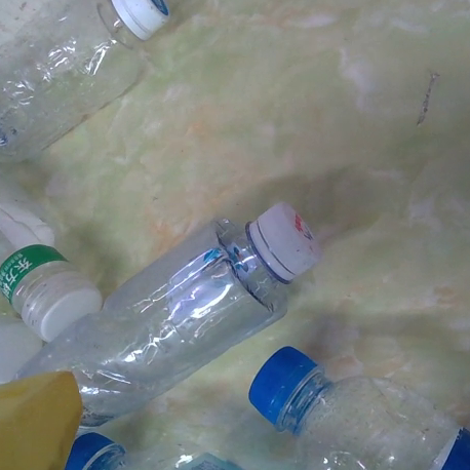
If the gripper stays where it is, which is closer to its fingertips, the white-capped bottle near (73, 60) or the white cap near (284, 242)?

The white cap

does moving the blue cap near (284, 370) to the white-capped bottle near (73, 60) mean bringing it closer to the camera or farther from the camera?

Farther

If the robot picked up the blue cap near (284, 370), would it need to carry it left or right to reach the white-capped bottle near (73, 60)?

Left

